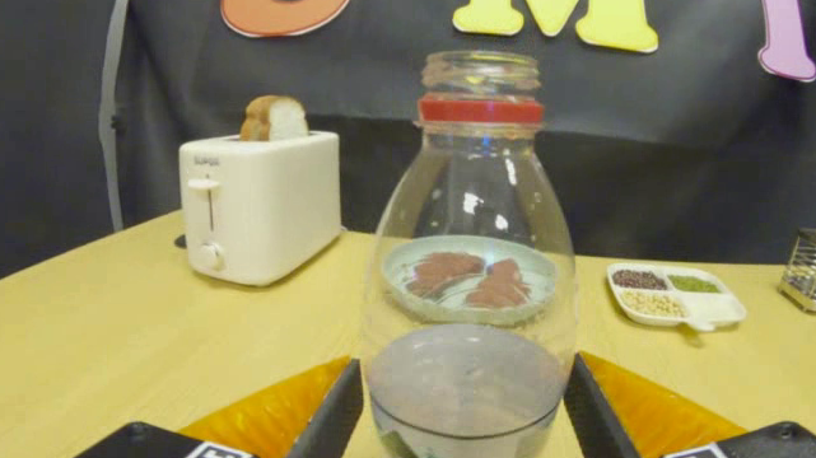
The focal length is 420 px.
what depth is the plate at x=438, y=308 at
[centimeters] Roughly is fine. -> Seen from the camera, the plate at x=438, y=308 lies at a depth of 10 centimeters.
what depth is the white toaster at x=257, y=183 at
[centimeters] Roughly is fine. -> Seen from the camera, the white toaster at x=257, y=183 lies at a depth of 36 centimeters.
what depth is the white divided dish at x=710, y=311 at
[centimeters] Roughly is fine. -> Seen from the camera, the white divided dish at x=710, y=311 lies at a depth of 38 centimeters.
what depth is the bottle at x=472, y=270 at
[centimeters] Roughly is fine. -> Seen from the camera, the bottle at x=472, y=270 lies at a depth of 10 centimeters.
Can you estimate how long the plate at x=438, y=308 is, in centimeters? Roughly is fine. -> The estimated length of the plate at x=438, y=308 is 4 centimeters.
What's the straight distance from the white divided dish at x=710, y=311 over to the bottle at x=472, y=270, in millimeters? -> The segment joining the white divided dish at x=710, y=311 and the bottle at x=472, y=270 has a length of 400 millimeters.
